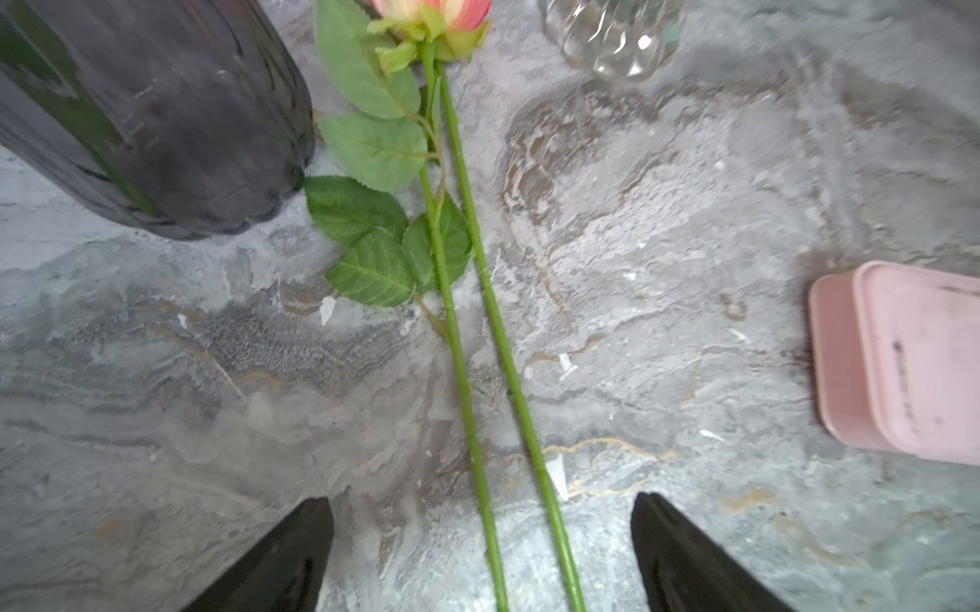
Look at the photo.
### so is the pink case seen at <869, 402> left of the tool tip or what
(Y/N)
N

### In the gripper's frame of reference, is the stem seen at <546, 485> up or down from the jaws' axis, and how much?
Down by 4.7 cm

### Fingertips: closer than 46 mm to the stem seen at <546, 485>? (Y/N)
N

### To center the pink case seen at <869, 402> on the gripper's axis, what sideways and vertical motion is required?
Right by 18.3 cm, down by 2.0 cm

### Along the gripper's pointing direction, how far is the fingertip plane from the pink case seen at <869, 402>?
Around 6.4 cm

